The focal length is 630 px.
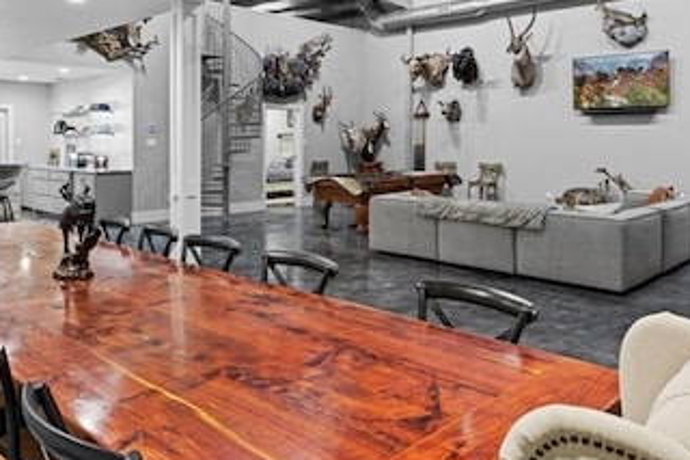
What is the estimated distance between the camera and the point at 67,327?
2.12 metres

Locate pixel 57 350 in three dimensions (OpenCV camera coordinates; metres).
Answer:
(-0.84, 0.34, 1.89)

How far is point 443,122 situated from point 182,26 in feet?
22.2

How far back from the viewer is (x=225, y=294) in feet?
8.34

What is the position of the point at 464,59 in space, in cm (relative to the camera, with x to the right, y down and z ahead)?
(207, -298, 1069)

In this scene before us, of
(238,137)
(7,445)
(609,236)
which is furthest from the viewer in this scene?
(238,137)

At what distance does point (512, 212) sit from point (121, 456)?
517 cm

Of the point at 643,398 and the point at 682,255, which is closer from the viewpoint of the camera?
the point at 643,398

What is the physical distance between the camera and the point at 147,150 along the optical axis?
380 inches

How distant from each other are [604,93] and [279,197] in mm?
6108

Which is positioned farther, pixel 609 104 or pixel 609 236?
pixel 609 104

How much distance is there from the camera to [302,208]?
38.2ft

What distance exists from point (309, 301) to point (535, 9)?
29.7 feet

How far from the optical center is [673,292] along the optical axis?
5.52 metres

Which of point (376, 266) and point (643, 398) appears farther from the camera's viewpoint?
point (376, 266)

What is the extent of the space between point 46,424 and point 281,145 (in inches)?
481

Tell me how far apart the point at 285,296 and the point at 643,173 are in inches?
319

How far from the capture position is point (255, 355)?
185cm

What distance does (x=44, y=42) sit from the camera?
741 centimetres

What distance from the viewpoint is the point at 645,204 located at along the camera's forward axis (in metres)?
6.92

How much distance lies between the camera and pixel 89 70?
34.0 feet

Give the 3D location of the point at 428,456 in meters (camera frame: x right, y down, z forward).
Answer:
(0.16, 0.42, 1.26)

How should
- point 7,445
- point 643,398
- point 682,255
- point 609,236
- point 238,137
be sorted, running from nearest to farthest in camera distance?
1. point 643,398
2. point 7,445
3. point 609,236
4. point 682,255
5. point 238,137
